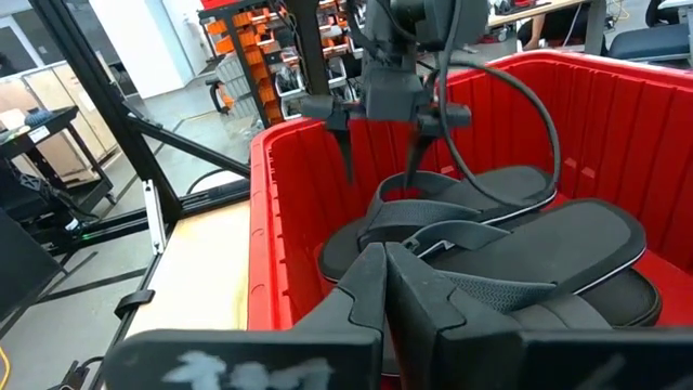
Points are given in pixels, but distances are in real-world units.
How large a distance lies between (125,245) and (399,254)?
3.12 m

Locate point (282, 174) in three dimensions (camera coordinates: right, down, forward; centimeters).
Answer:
(-8.6, -3.0, 45.7)

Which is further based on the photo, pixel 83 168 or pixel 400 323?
pixel 83 168

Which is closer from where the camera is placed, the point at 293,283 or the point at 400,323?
the point at 400,323

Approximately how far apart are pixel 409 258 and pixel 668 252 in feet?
1.52

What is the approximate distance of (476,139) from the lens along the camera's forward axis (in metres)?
0.55

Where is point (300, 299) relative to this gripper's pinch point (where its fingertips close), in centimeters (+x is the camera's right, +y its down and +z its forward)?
(-4.6, 5.7, 15.3)

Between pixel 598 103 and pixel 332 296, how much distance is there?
1.615ft

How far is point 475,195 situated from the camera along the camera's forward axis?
411 millimetres

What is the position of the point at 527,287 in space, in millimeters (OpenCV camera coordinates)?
(145, 72, 282)

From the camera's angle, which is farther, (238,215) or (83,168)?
(83,168)

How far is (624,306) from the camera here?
0.34 meters

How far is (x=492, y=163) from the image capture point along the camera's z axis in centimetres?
57.4

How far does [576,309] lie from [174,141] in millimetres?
698

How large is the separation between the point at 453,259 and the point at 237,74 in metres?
2.96

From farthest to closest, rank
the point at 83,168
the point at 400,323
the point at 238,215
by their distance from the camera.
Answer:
the point at 83,168, the point at 238,215, the point at 400,323

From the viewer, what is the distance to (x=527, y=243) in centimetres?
32.6

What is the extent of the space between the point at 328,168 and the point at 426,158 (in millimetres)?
151

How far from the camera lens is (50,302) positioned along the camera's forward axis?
2.24 m

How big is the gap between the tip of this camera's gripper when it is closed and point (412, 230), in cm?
27.3

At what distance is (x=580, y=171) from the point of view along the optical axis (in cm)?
48.5

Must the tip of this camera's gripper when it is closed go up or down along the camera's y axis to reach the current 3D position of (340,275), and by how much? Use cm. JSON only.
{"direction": "down", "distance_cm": 6.9}

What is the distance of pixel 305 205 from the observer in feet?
1.68

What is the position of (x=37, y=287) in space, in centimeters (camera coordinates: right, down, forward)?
(-210.0, 60.2, 234.8)

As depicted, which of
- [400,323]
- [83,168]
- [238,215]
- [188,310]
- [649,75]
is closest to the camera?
[400,323]

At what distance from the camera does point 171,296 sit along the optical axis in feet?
1.86

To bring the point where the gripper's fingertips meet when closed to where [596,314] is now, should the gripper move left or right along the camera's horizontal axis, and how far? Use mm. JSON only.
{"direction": "right", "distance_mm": 158}
